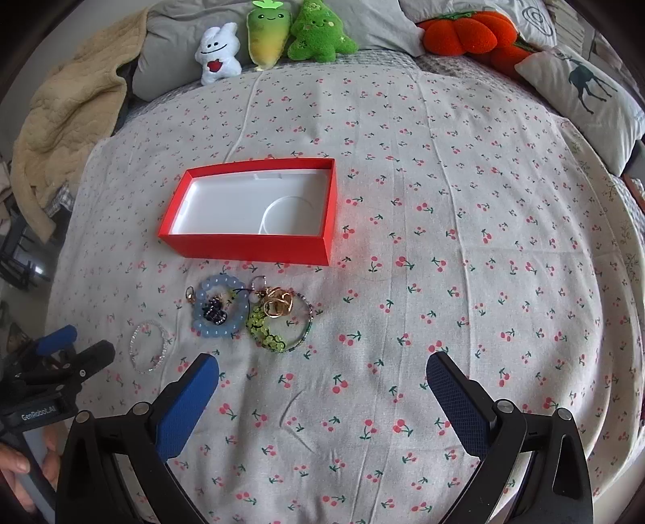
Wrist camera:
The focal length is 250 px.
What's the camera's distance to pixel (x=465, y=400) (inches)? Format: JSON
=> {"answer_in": 2.7}
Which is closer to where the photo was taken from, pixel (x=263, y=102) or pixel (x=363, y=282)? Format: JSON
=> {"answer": "pixel (x=363, y=282)"}
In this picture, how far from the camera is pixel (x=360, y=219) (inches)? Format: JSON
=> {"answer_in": 10.2}
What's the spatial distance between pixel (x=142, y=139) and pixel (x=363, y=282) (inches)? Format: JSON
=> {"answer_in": 21.8}
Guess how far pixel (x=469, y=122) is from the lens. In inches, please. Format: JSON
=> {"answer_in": 11.4}
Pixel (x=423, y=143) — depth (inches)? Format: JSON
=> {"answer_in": 11.6}
